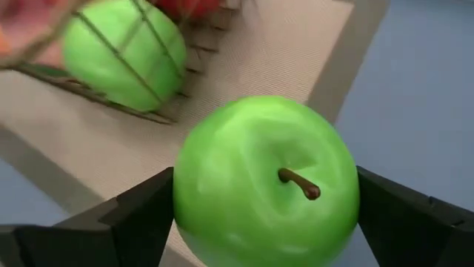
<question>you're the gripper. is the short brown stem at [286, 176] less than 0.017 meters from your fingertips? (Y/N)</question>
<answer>N.</answer>
